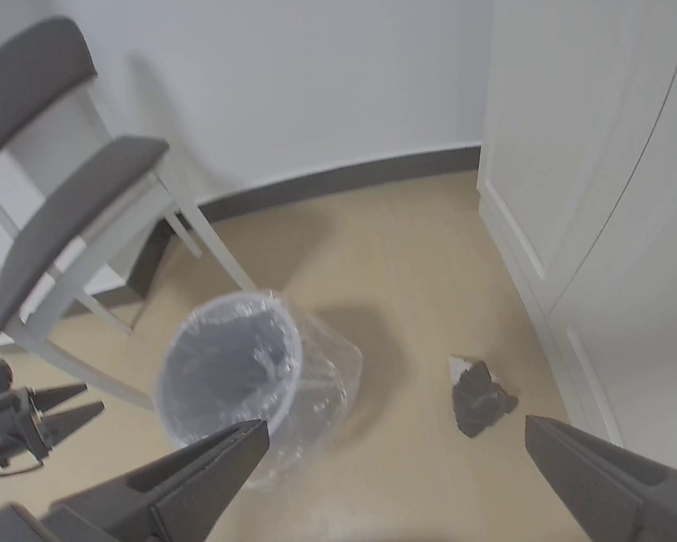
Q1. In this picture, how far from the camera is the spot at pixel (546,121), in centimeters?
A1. about 30.8 cm

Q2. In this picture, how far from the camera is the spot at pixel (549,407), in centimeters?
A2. about 38.7 cm

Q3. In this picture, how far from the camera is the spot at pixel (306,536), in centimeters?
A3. about 37.1 cm

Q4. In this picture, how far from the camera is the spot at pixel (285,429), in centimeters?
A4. about 28.4 cm

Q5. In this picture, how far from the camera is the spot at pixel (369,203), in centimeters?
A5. about 85.1 cm

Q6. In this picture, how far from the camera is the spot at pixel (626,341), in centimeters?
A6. about 21.3 cm

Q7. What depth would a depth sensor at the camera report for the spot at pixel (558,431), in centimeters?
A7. about 6.0 cm

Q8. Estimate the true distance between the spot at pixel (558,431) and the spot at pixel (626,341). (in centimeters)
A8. about 30.9 cm

